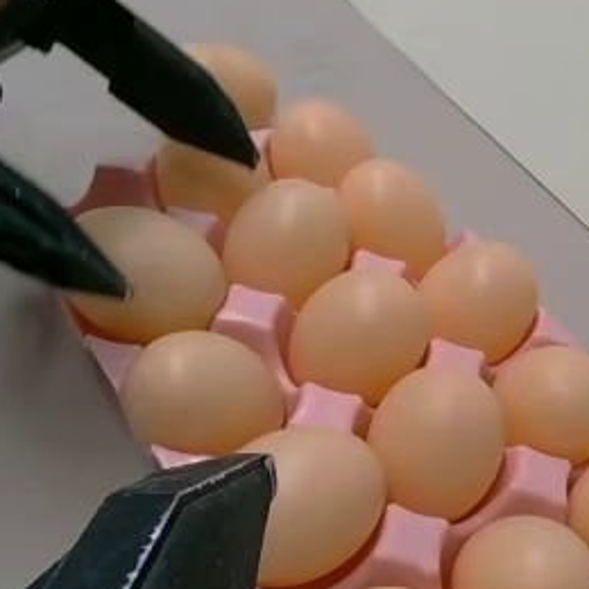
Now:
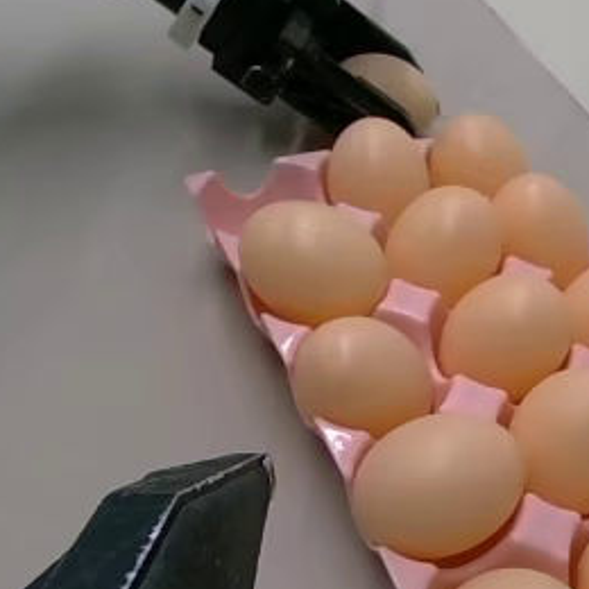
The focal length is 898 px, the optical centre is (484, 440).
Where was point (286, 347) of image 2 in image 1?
[115, 370]
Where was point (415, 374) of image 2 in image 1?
[262, 387]
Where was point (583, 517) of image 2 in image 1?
[452, 523]
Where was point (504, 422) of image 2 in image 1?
[360, 430]
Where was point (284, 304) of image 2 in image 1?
[112, 322]
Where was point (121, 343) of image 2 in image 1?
out of view
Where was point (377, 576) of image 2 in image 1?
out of view
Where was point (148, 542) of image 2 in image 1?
on the gripper
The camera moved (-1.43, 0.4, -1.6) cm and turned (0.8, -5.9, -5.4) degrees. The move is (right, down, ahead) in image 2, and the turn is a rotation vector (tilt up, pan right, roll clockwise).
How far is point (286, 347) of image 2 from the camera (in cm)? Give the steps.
In image 1: (115, 370)
Lens distortion: small
With the camera's turn undone = (115, 370) rotated by (-0.8, 5.9, 5.4) degrees = (227, 356)
Parallax in x = 227 - 286 = -59 px
Pixels from centre = 227 - 484 = -257 px
Depth = (focal length · move right - pixels from centre · move ahead) / parallax = (898 · (-1.43) - (-257) · (-1.6)) / (-59) = (-1284.14 - 411.2) / (-59) = -1695.34 / (-59) = 28.7 cm
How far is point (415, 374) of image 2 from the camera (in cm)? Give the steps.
In image 1: (262, 387)
Lens distortion: small
With the camera's turn undone = (262, 387) rotated by (-0.8, 5.9, 5.4) degrees = (363, 385)
Parallax in x = 363 - 415 = -52 px
Pixels from centre = 363 - 484 = -121 px
Depth = (focal length · move right - pixels from centre · move ahead) / parallax = (898 · (-1.43) - (-121) · (-1.6)) / (-52) = (-1284.14 - 193.6) / (-52) = -1477.74 / (-52) = 28.4 cm
